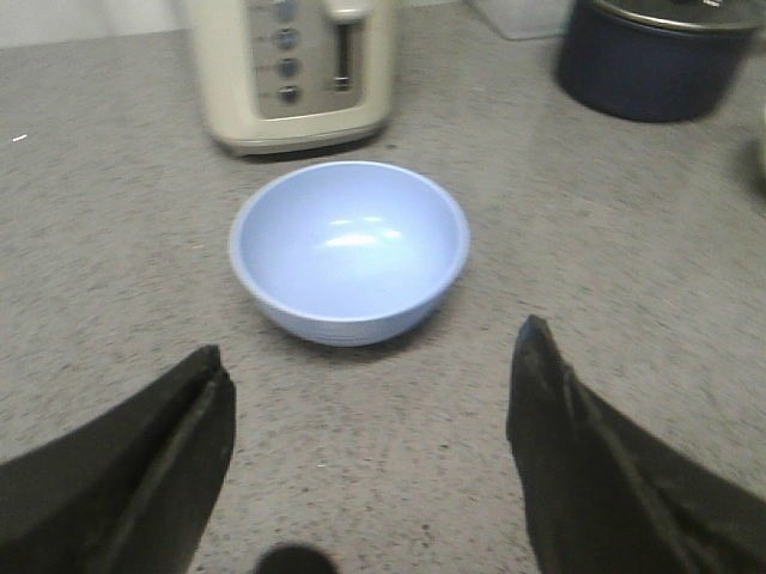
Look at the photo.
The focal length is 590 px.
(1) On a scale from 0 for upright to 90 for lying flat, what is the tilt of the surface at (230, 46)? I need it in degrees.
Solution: 1°
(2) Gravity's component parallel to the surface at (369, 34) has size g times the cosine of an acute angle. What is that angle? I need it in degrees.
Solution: 4°
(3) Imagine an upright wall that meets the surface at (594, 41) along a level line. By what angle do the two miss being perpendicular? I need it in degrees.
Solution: 89°
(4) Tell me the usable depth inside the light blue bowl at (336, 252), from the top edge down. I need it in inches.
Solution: 2 inches
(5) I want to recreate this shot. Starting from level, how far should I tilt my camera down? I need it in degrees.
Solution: 48°
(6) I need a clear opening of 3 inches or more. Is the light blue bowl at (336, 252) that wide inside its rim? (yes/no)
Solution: yes
